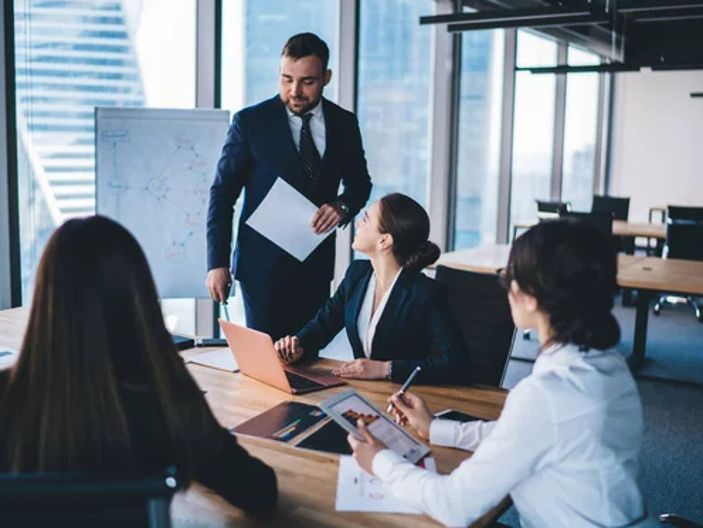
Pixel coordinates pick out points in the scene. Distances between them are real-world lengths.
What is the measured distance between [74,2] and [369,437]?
3114 millimetres

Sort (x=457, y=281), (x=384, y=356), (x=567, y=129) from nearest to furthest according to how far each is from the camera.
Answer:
(x=384, y=356), (x=457, y=281), (x=567, y=129)

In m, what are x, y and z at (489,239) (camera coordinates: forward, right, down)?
(8.74, 1.62, -0.29)

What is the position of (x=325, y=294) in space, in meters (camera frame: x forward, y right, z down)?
(2.81, -0.10, 0.12)

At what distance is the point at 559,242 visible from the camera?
4.44 feet

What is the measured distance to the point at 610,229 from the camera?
242 inches

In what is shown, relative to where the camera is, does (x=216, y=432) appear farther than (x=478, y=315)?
No

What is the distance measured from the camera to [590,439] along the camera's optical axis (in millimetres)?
1310

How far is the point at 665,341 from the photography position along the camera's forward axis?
20.3 ft

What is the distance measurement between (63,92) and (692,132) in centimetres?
997

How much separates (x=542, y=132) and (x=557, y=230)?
894 cm

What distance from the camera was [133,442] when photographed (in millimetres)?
1118

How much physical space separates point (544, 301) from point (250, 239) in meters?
1.51

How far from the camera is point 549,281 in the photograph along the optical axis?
4.47ft

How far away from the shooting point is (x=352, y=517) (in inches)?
51.0

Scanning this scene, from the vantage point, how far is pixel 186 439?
45.2 inches

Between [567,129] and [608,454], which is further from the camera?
[567,129]

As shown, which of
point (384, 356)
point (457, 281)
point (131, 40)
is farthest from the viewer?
point (131, 40)

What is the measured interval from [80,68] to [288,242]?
1.87m

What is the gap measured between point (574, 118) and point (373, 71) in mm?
5736

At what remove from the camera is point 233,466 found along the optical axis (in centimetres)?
124

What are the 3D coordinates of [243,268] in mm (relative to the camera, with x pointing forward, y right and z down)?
(2741, -401, 18)

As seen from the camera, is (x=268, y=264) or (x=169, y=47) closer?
(x=268, y=264)
